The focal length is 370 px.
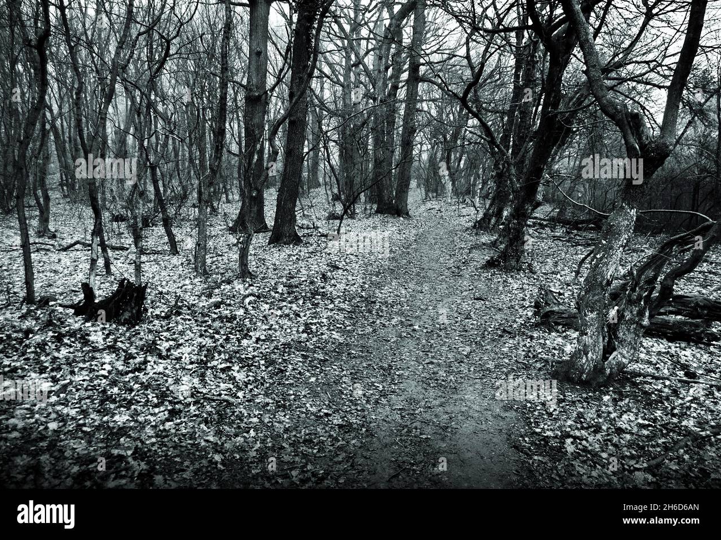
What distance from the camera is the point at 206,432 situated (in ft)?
12.0

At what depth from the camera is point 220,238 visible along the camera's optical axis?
12509 mm

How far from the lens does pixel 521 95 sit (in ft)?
39.3

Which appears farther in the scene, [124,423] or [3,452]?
[124,423]

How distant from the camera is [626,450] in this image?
12.1ft

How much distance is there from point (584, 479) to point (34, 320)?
6.72m

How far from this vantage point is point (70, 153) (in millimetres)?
21859

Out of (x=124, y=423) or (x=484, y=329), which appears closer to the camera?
(x=124, y=423)

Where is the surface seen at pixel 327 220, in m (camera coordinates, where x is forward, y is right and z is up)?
(16.77, -1.51, 2.27)

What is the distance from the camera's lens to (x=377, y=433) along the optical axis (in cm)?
393

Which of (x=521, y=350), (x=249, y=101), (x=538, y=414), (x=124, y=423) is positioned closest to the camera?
(x=124, y=423)

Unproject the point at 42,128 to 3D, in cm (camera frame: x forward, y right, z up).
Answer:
(1205, -1044, 465)

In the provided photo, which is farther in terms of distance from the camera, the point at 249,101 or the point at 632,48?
the point at 249,101

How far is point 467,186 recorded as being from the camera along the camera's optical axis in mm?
34596

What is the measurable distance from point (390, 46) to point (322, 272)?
40.4 ft

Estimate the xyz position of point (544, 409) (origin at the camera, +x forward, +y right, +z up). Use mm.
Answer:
(4362, 2164, -1640)

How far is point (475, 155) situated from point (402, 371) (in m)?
27.7

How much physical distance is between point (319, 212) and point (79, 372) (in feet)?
54.6

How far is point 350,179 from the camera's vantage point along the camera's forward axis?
16.9 meters

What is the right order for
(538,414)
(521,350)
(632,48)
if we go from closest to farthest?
1. (538,414)
2. (521,350)
3. (632,48)

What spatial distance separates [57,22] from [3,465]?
55.1 feet

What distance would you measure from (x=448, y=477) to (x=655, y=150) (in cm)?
418

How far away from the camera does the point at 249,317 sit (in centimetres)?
611
